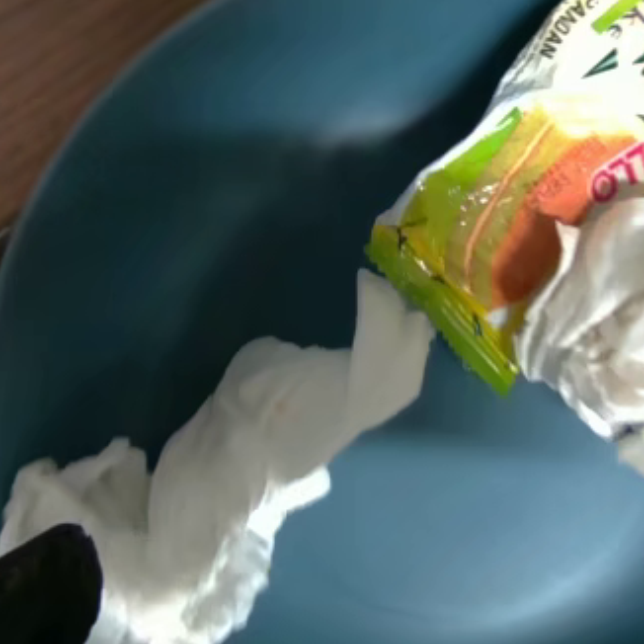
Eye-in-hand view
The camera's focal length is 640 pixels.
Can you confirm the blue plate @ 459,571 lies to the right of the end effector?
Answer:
Yes
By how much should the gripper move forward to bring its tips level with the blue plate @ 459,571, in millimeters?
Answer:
Estimated 55 millimeters.
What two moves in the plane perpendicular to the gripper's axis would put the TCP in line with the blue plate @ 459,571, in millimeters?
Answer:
Shift 24 millimeters right and 62 millimeters down.
